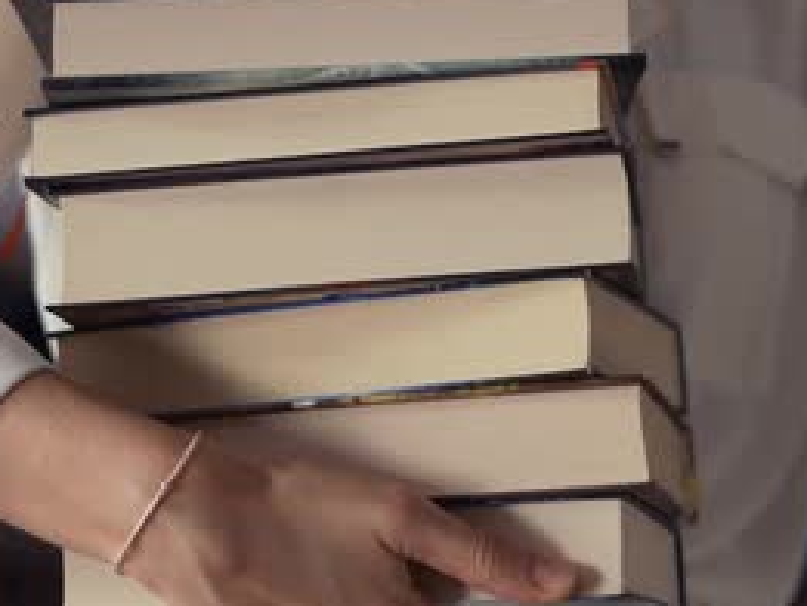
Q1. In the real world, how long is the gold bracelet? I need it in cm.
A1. 5.8 centimeters

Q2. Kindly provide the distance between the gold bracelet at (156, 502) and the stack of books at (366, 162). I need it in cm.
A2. 14.7 centimeters

